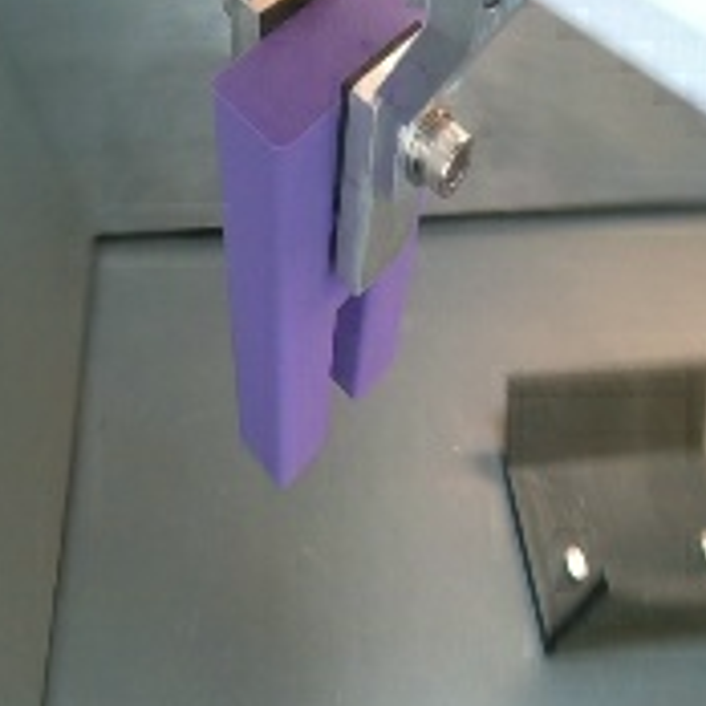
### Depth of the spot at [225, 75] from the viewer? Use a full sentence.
From where the picture was taken, the spot at [225, 75] is about 12.5 centimetres away.

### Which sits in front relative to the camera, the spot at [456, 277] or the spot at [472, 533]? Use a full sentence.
Between the spot at [456, 277] and the spot at [472, 533], the one that comes first in depth is the spot at [472, 533].

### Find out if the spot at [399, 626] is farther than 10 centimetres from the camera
Yes

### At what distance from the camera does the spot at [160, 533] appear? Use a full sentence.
The range from the camera to the spot at [160, 533] is 34.1 centimetres.

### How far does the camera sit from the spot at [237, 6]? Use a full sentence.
In this image, the depth of the spot at [237, 6] is roughly 13.1 centimetres.

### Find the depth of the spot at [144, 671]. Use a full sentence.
The image puts the spot at [144, 671] at a depth of 30.9 centimetres.

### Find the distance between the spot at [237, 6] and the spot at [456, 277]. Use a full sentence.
The spot at [237, 6] and the spot at [456, 277] are 32.4 centimetres apart.

